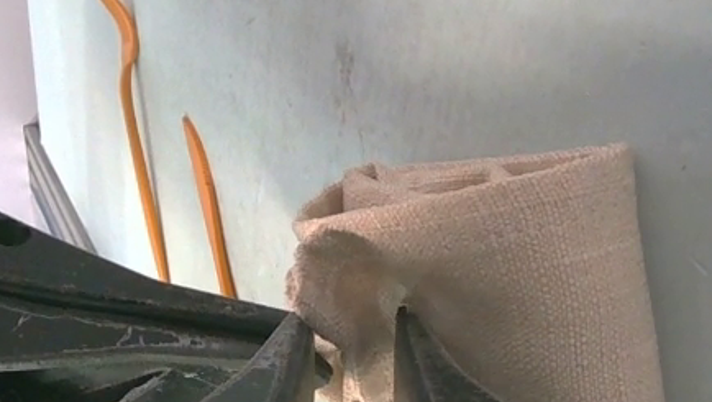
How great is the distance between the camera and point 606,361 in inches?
4.96

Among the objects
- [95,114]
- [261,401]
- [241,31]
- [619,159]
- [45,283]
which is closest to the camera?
[261,401]

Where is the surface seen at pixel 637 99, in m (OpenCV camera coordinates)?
(0.050, -0.018, 0.126)

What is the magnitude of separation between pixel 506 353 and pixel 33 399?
0.120m

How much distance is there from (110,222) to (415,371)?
0.406 meters

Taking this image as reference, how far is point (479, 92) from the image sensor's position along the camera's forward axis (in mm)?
160

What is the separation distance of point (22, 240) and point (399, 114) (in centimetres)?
9.9

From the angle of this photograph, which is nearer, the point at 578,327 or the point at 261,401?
the point at 261,401

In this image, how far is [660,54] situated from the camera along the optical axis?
121mm

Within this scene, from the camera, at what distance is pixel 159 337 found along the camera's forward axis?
0.524ft

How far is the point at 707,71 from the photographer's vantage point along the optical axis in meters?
0.114

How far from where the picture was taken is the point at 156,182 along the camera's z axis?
38.2 cm

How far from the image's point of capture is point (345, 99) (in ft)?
0.683

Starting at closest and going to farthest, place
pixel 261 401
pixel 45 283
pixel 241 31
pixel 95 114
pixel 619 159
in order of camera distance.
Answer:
1. pixel 261 401
2. pixel 619 159
3. pixel 45 283
4. pixel 241 31
5. pixel 95 114

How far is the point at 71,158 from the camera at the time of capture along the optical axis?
1.851 feet

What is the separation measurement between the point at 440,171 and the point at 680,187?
0.049 meters

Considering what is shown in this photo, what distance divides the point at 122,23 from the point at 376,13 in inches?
8.88

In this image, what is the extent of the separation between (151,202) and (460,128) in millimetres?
258

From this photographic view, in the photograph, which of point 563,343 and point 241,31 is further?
point 241,31

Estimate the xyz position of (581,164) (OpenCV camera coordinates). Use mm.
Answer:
(40, -6, 126)

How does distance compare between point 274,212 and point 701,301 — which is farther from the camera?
point 274,212

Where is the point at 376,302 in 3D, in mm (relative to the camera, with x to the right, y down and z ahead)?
(4, 21, 148)

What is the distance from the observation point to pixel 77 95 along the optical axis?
50.8 cm
